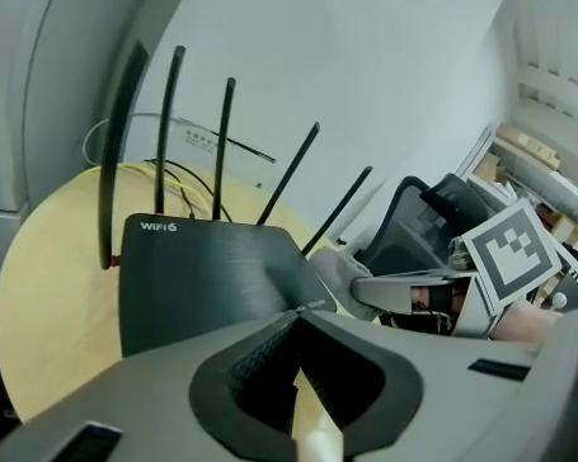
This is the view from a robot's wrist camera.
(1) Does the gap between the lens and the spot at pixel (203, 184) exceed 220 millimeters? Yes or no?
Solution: yes
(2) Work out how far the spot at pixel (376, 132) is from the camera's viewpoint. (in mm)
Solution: 602
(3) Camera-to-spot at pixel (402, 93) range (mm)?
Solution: 519
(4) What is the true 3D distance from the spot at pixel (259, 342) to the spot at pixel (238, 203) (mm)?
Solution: 379
